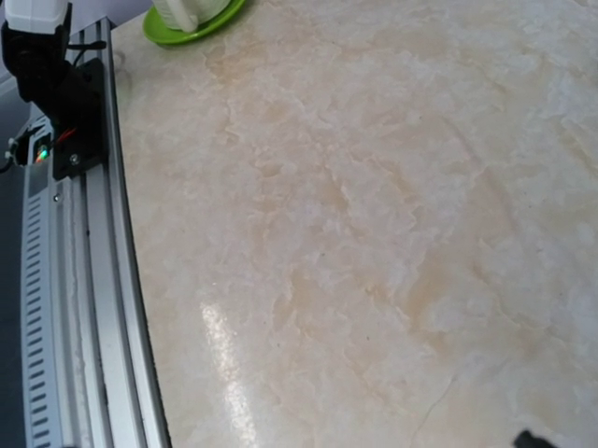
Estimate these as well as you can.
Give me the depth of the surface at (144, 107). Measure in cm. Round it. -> Approximately 52 cm.
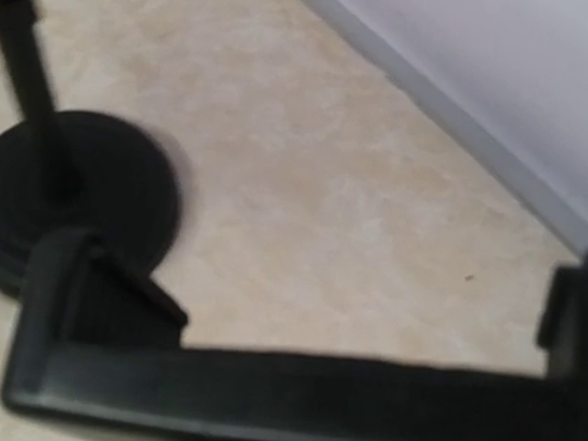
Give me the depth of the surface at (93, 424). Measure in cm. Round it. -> Approximately 8 cm.
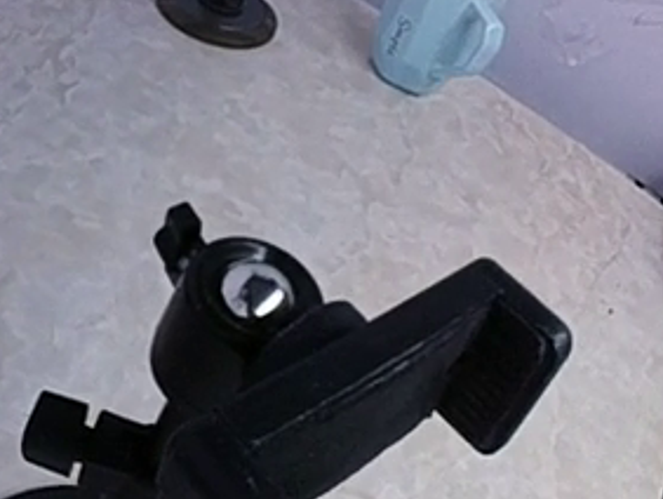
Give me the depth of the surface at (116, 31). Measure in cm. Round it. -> Approximately 55 cm.
